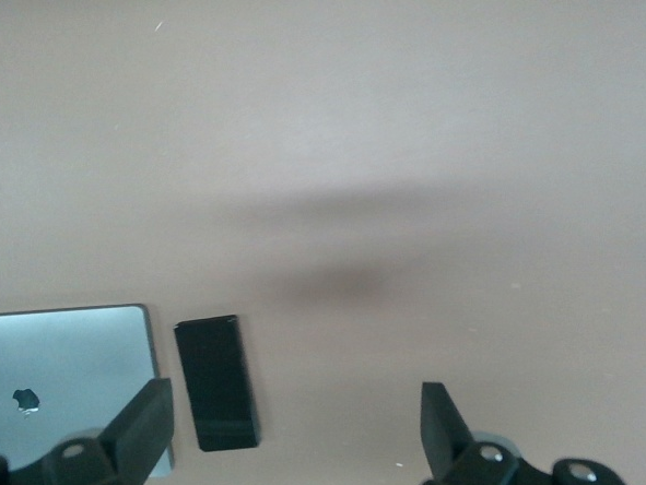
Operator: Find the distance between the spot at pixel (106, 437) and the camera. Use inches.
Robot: 4.6in.
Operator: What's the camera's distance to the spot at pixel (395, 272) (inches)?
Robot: 18.0in.
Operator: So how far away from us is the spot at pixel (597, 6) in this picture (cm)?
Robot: 40.2cm.
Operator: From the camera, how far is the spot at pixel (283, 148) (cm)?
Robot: 44.3cm.
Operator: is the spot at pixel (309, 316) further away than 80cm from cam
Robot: No.
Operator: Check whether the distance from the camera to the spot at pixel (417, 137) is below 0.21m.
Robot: No.
